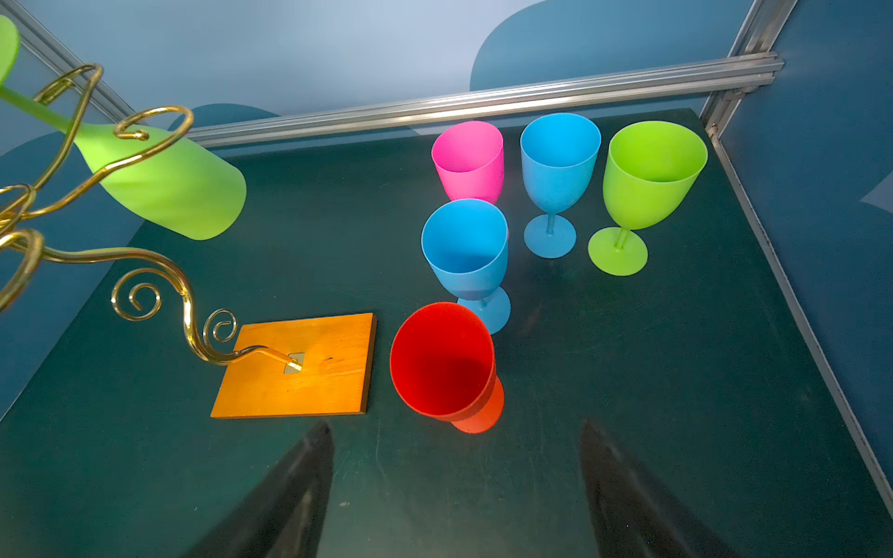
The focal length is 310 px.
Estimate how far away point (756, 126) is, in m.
0.481
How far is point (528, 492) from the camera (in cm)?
32.2
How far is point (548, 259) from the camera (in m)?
0.452
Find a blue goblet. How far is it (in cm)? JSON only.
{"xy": [563, 138], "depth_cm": 37.4}
